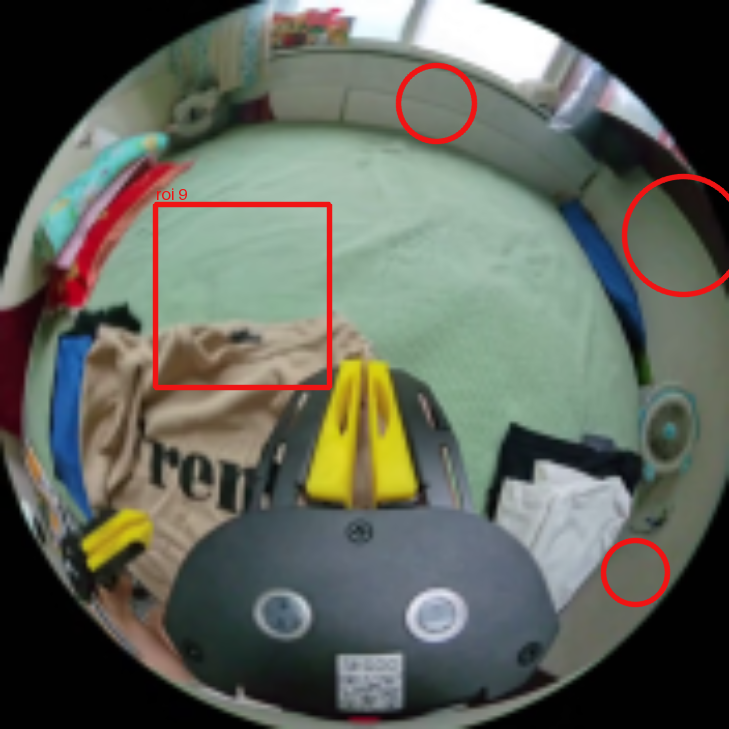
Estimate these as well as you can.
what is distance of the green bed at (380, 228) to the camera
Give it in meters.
Approx. 0.336 meters.
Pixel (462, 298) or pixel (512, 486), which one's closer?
Pixel (512, 486).
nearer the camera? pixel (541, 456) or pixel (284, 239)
Pixel (541, 456).
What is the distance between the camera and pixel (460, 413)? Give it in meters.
Approx. 0.252 meters.
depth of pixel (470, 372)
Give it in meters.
Approx. 0.270 meters.
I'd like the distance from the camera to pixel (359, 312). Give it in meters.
Approx. 0.274 meters.
